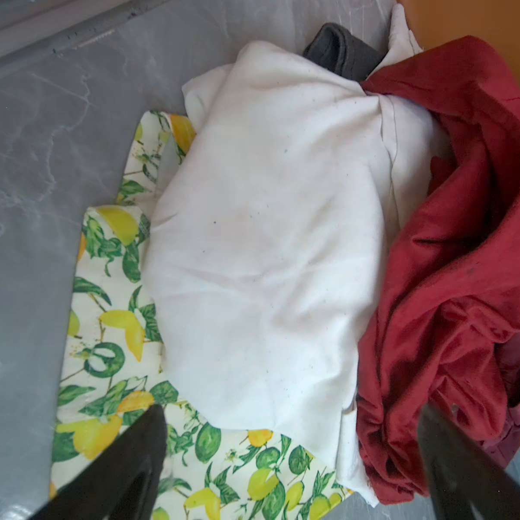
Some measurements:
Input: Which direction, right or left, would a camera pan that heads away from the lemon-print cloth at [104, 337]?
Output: Right.
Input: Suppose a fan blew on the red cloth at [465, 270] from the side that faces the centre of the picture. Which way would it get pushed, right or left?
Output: Right.
